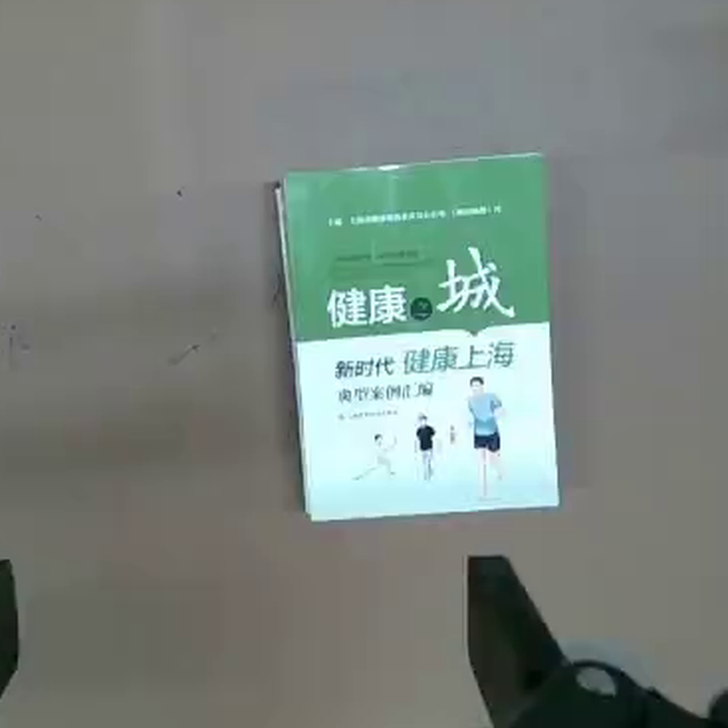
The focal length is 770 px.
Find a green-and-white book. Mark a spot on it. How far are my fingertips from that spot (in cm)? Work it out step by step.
Where the fingertips would meet: at (248, 562), depth ≈ 15.6 cm
Green-and-white book: at (425, 334), depth ≈ 51.9 cm
Forward = object depth − fingertip depth = 51.9 − 15.6 = 36.3 cm
Right of the fingertips ≈ 10.0 cm
Down from the fingertips ≈ -2.7 cm
Total distance = √(forward² + right² + down²) = √(36.3² + 10.0² + (-2.7)²) = 37.7 cm
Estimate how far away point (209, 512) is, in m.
0.573
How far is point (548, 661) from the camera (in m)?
0.105
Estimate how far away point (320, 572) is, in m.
0.577
